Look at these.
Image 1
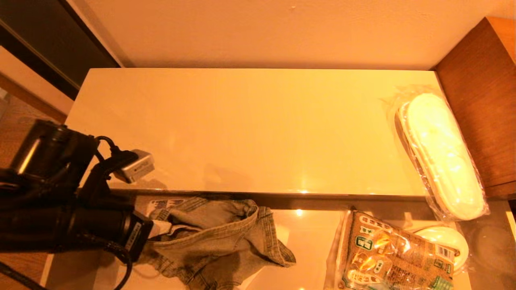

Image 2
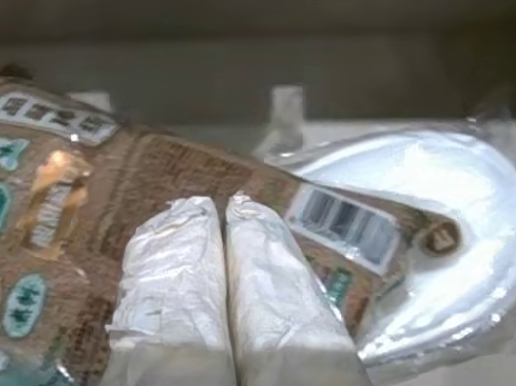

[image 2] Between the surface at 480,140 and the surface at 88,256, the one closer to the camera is the surface at 88,256.
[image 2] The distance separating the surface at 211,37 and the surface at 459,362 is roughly 8.5 inches.
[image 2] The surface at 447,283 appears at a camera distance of 14.8 inches.
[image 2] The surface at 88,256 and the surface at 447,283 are 6.6 inches apart.
